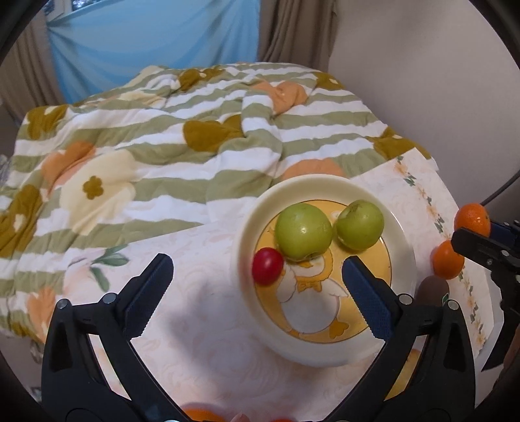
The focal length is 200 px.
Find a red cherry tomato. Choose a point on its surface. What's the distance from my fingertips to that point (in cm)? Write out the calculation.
Where the fingertips would meet: at (258, 250), depth: about 13.1 cm
Red cherry tomato: at (267, 266), depth: about 16.6 cm
Ahead = object depth - fingertip depth = 16.6 - 13.1 = 3.5 cm
Right of the fingertips: about 0.8 cm
Down from the fingertips: about 2.4 cm
Straight-line distance = sqrt(ahead^2 + right^2 + down^2) = sqrt(3.5^2 + 0.8^2 + 2.4^2) = 4.3 cm
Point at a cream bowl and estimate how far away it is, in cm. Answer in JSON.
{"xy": [247, 227], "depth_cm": 18.4}
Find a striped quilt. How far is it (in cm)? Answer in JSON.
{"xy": [146, 130], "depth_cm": 53.2}
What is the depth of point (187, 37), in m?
0.846
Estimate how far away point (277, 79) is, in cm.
80.9
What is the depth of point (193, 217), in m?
0.401
